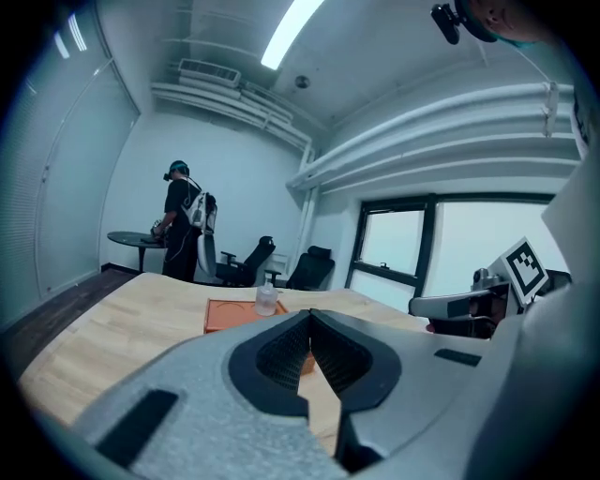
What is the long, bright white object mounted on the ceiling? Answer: A ceiling light
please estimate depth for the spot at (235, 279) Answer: 1.64 m.
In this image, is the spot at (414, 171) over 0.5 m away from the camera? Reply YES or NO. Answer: YES.
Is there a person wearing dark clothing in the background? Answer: Yes, there is.
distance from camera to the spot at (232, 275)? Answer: 1.63 m.
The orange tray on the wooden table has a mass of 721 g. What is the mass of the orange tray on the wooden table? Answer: The mass of the orange tray is 721 g.
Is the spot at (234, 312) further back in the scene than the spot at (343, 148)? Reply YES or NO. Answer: NO.
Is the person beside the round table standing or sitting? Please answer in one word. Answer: Standing
